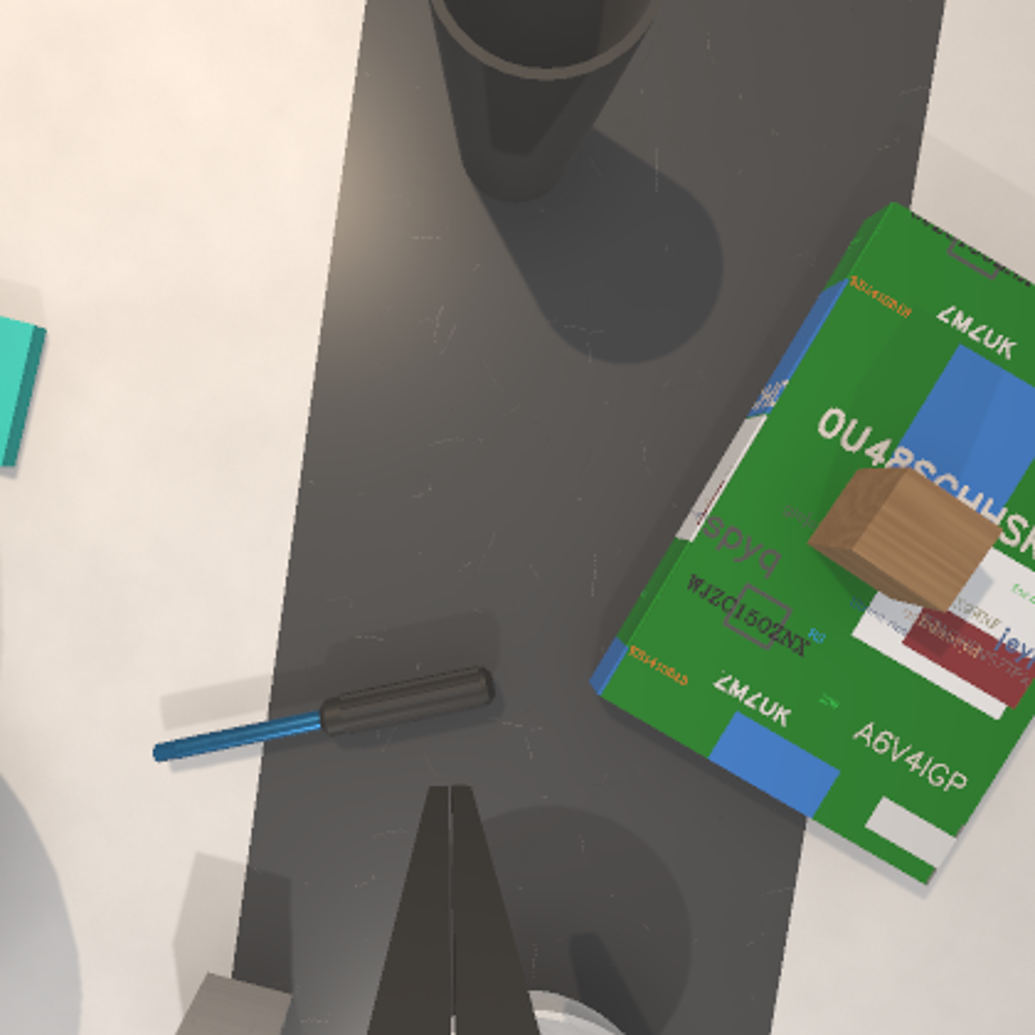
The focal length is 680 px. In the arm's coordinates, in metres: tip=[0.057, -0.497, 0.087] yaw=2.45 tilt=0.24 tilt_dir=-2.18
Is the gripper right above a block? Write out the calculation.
Block: pixel (905, 535)
Going straight down, the gripper lands at: (454, 659)
Offset right in the picture ≈ 0.161 m
Offset up in the picture ≈ 0.057 m
Picture right, in the arm's axes = (cos(yaw), sin(yaw)) = (cos(2.45), sin(2.45)) = (-0.770, 0.638)
Picture up, in the arm's axes = (-sin(yaw), cos(yaw)) = (-0.638, -0.770)
Move = offset right × picture right + offset up × picture up = 0.161 × (-0.770, 0.638) + 0.057 × (-0.638, -0.770) = (-0.160, 0.059) m
New position = tip + move = (0.057, -0.497) + (-0.160, 0.059) = (-0.103, -0.438) m
Distance to move = √((-0.160)² + 0.059²) = 0.171 m
Lined up (within 0.02 m)? 0.171 ≥ 0.02, so no
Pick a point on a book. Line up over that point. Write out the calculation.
Book: pixel (846, 654)
Going straight down, the gripper lands at: (454, 659)
Offset right in the picture ≈ 0.158 m
Offset up in the picture ≈ 0.006 m
Picture right, in the arm's axes = (cos(yaw), sin(yaw)) = (cos(2.45), sin(2.45)) = (-0.770, 0.638)
Picture up, in the arm's axes = (-sin(yaw), cos(yaw)) = (-0.638, -0.770)
Move = offset right × picture right + offset up × picture up = 0.158 × (-0.770, 0.638) + 0.006 × (-0.638, -0.770) = (-0.125, 0.096) m
New position = tip + move = (0.057, -0.497) + (-0.125, 0.096) = (-0.068, -0.401) m
Distance to move = √((-0.125)² + 0.096²) = 0.158 m
Lined up before moving (within 0.02 m)? 0.158 ≥ 0.02, so no
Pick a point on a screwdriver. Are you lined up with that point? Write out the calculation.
Screwdriver: pixel (353, 713)
Going straight down, the gripper lands at: (454, 659)
Offset right in the picture ≈ -0.041 m
Offset up in the picture ≈ -0.017 m
Picture right, in the arm's axes = (cos(yaw), sin(yaw)) = (cos(2.45), sin(2.45)) = (-0.770, 0.638)
Picture up, in the arm's axes = (-sin(yaw), cos(yaw)) = (-0.638, -0.770)
Move = offset right × picture right + offset up × picture up = -0.041 × (-0.770, 0.638) + (-0.017) × (-0.638, -0.770) = (0.042, -0.013) m
New position = tip + move = (0.057, -0.497) + (0.042, -0.013) = (0.099, -0.510) m
Distance to move = √(0.042² + (-0.013)²) = 0.044 m
Lined up (within 0.02 m)? 0.044 ≥ 0.02, so no
